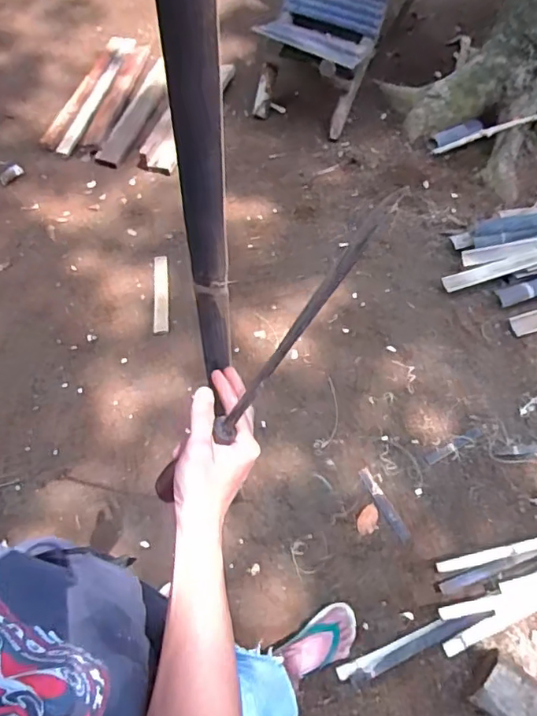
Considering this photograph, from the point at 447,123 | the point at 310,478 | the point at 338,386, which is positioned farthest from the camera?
the point at 447,123

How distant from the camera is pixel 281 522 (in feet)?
4.76

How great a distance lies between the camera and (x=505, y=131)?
2137 mm

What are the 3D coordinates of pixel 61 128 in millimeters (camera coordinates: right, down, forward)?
(-876, -972, 2324)

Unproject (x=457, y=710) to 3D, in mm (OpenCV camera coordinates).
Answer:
(443, 824, 1283)

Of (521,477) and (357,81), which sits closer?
(521,477)

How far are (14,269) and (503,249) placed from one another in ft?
5.58

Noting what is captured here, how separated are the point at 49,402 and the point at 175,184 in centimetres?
100.3

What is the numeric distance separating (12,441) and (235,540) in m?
0.70

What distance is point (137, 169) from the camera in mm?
2195

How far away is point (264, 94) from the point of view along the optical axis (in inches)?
92.92

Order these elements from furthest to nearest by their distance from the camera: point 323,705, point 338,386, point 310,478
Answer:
point 338,386 > point 310,478 > point 323,705

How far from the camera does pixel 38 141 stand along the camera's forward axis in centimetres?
229.7

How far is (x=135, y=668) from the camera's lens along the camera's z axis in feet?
1.48

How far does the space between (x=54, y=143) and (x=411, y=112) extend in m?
1.49

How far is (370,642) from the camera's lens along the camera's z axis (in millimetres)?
1335

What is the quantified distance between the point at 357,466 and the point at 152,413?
2.065 feet

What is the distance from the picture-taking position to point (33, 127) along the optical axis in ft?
7.70

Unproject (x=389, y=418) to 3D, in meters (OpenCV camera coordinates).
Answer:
(0.356, 0.180, 1.618)

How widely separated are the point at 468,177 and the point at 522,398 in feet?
3.29

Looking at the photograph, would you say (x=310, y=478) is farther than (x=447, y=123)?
No

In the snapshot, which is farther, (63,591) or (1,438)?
(1,438)

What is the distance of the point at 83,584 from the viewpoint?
1.580ft
